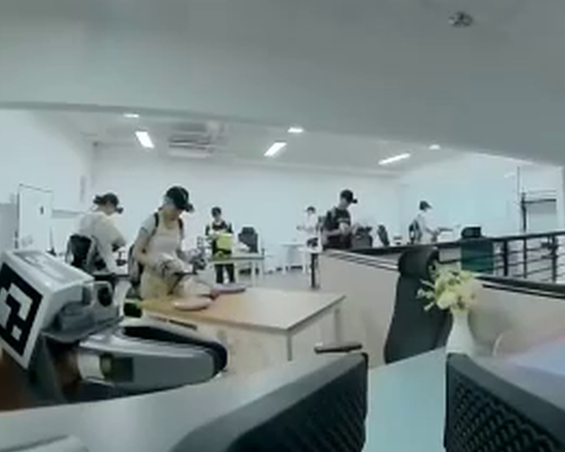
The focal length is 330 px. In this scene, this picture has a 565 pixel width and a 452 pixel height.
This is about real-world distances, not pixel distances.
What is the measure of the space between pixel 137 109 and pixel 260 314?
1818mm

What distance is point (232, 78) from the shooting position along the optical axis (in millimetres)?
2679

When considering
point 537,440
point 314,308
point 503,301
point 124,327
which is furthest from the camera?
point 314,308

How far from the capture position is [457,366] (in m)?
0.087

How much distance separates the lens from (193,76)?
261.5 centimetres

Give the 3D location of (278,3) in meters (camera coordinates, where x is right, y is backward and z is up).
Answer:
(-0.162, -2.677, 2.002)

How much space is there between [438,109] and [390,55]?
2.530 feet

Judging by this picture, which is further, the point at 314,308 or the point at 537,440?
the point at 314,308

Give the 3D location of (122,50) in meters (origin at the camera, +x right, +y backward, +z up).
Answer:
(-1.370, -2.497, 1.339)

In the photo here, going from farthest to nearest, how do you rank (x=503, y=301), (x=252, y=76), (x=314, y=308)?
(x=252, y=76) → (x=314, y=308) → (x=503, y=301)

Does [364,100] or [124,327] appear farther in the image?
[364,100]

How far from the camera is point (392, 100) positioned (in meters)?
2.940

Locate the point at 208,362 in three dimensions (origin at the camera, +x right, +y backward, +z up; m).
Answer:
(-0.060, -0.258, -0.104)

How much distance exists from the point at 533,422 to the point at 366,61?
3322 mm

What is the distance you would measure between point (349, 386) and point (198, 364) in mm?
184

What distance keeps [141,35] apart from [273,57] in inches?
44.09

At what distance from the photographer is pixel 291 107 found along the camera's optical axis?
2.791 metres

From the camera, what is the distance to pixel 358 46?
9.278ft

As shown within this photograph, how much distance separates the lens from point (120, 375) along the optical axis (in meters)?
0.243

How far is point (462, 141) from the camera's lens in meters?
3.112

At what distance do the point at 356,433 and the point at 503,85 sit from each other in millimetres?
4320

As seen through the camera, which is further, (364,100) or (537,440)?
(364,100)

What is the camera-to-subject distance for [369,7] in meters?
2.797
